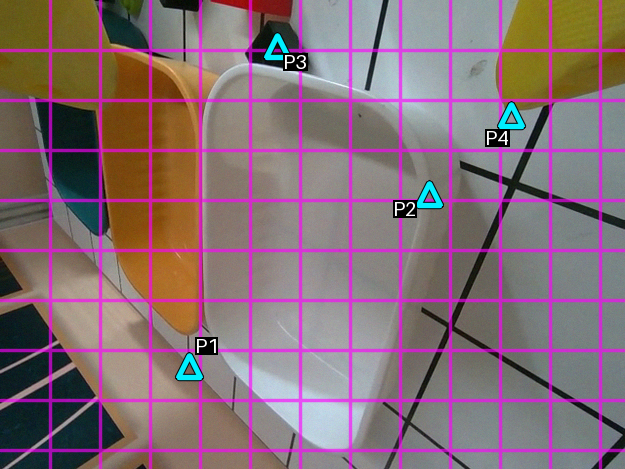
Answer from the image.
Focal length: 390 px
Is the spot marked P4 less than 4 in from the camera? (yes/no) No.
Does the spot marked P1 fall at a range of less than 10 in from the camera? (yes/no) No.
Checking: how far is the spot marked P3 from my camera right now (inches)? 9.6 in.
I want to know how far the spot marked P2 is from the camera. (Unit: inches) 6.3 in.
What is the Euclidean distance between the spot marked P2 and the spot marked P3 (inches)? 5.9 in.
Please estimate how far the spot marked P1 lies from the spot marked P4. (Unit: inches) 20.5 in.
